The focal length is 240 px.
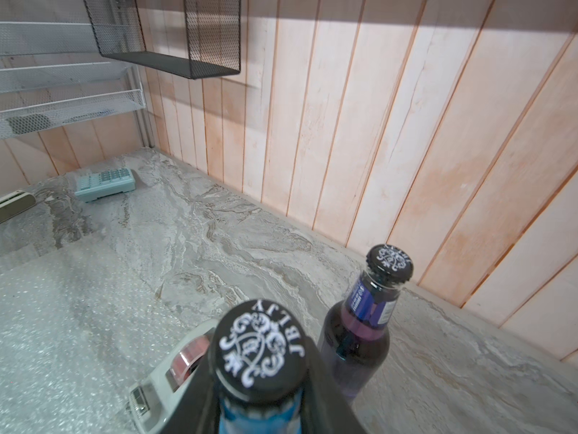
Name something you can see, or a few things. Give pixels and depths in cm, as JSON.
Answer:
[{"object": "cap", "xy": [261, 345], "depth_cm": 6.5}]

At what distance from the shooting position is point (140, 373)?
0.282 m

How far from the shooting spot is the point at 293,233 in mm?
506

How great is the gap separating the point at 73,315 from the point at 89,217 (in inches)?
9.42

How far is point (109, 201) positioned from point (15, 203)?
0.175 m

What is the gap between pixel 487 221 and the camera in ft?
1.163

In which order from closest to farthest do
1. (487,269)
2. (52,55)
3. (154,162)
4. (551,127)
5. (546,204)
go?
(551,127) < (546,204) < (487,269) < (52,55) < (154,162)

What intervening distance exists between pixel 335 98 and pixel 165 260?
391 millimetres

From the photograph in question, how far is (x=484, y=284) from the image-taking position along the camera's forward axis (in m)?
0.386

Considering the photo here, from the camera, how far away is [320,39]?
0.379 m

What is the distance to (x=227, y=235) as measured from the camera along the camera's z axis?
48.3 centimetres

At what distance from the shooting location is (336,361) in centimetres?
20.8

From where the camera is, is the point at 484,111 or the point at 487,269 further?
the point at 487,269

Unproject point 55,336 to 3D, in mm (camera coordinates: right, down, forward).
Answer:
(-318, 152, 299)

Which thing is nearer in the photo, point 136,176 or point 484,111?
point 484,111

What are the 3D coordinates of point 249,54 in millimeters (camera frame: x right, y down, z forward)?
(-78, -291, 456)

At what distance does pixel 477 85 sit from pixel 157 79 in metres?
0.714

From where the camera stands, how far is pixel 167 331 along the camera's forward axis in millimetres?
325
